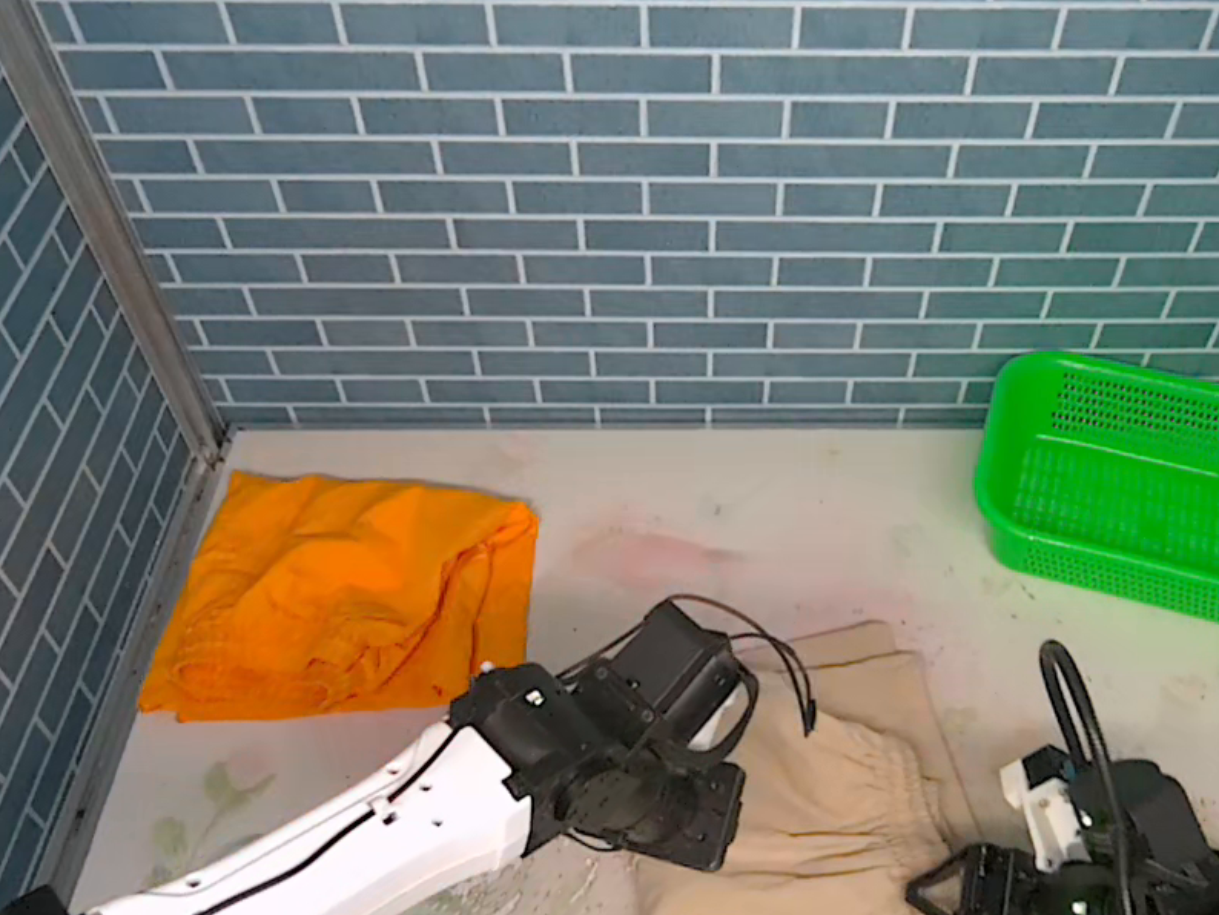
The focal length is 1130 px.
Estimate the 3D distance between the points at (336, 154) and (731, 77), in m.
0.365
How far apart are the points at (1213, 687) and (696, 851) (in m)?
0.598
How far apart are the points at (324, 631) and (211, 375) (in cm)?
40.1
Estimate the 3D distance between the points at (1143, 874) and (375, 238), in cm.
87.7
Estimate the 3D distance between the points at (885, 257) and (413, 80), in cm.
46.6
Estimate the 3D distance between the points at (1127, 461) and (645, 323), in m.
0.539
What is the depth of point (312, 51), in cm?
95.7
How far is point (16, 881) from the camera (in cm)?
94.7
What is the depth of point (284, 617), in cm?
104.0
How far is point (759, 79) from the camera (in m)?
0.970
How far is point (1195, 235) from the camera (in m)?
1.101
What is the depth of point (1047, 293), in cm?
115.2
